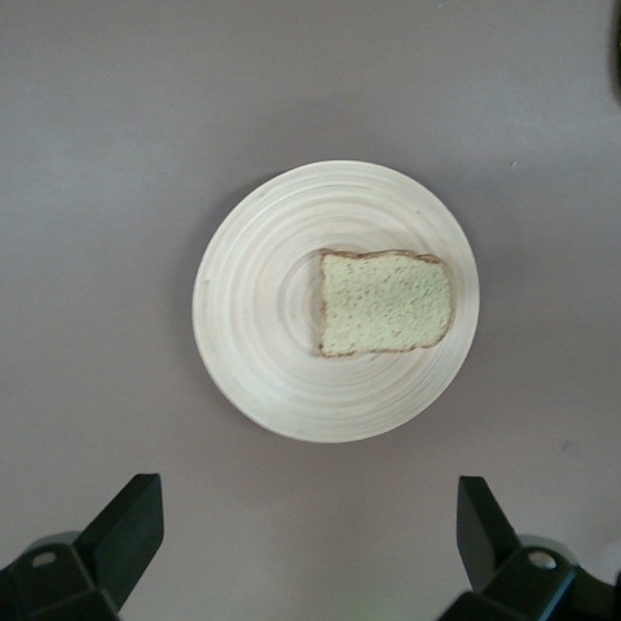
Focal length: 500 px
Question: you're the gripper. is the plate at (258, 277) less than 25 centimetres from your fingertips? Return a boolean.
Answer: False

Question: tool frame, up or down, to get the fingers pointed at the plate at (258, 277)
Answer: Up

